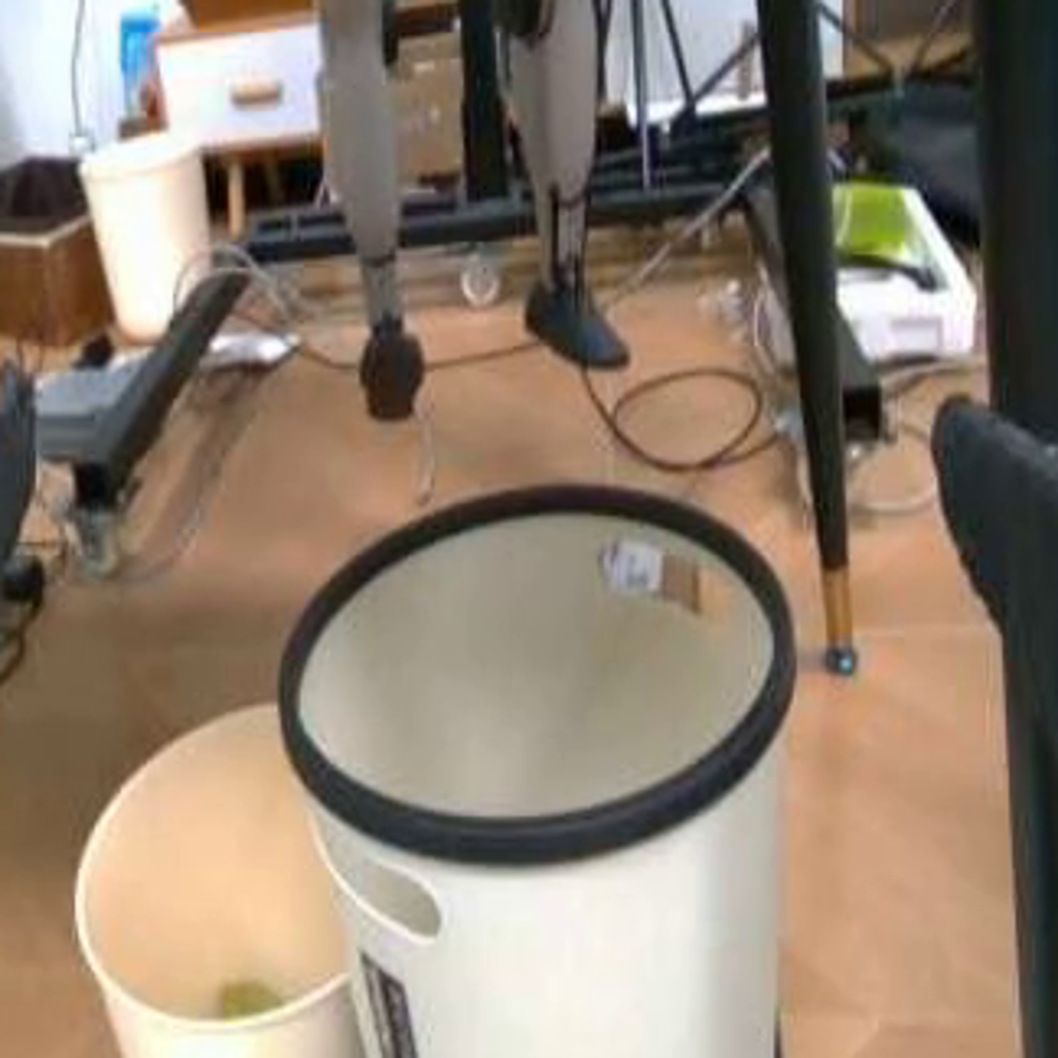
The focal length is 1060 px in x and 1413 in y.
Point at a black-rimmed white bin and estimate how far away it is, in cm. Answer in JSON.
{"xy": [537, 772], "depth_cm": 59.2}
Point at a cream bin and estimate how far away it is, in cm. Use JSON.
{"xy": [207, 938], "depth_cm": 77.0}
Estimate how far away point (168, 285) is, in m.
2.04
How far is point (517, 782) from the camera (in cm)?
59.7
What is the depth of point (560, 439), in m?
1.56
